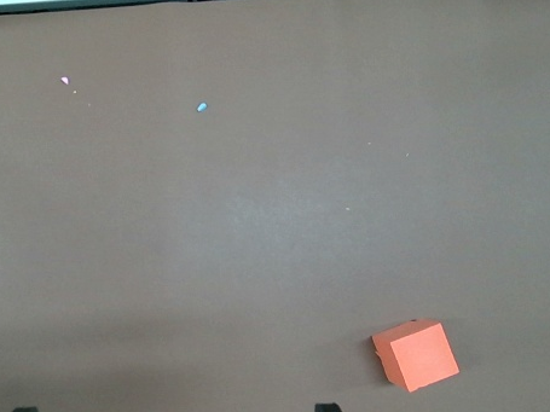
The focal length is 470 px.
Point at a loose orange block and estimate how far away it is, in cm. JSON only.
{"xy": [415, 357], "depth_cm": 51.3}
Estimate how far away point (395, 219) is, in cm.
58.1
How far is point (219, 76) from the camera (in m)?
0.590
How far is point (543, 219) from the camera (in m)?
0.581
